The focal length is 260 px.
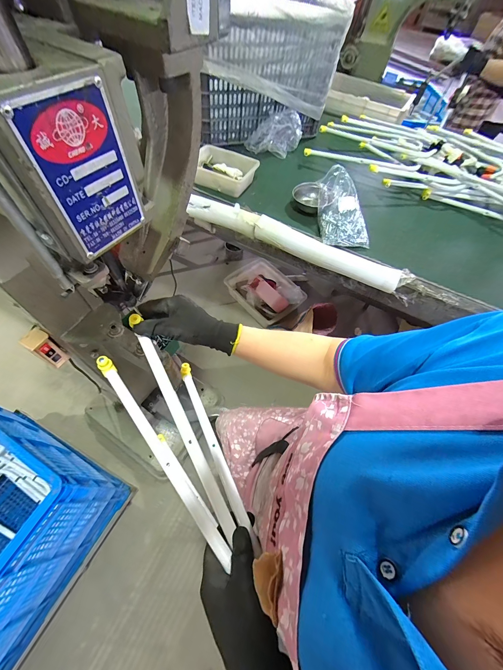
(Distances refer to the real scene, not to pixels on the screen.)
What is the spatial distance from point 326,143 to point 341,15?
1.601ft

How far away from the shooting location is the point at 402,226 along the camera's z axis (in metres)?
1.02

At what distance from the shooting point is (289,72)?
107.2 cm

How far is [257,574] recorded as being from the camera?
0.24 metres

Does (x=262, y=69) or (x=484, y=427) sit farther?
(x=262, y=69)

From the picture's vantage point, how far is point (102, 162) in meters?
0.20

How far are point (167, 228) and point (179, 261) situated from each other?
179.5cm

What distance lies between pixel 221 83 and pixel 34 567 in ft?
5.44

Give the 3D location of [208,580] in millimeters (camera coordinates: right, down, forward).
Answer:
(-47, 269, 288)

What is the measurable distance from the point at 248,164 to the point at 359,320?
4.265ft

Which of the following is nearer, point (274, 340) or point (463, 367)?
point (463, 367)

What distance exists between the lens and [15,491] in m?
1.09

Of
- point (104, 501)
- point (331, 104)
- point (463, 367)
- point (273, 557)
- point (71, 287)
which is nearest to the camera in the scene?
point (463, 367)

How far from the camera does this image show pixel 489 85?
157.3 centimetres

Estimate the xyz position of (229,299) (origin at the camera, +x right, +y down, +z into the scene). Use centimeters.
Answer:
(-16.1, -25.6, 188.9)

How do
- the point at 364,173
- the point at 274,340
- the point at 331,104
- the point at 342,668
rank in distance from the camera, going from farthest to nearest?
the point at 331,104 → the point at 364,173 → the point at 274,340 → the point at 342,668

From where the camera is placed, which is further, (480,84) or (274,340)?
(480,84)

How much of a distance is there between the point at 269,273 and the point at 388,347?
1.75 metres

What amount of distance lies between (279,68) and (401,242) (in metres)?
0.83

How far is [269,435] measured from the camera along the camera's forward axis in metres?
0.60

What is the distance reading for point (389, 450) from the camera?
19.5cm

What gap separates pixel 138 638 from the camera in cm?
94.9

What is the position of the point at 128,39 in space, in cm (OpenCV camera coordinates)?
(-9.1, -21.9, 19.5)
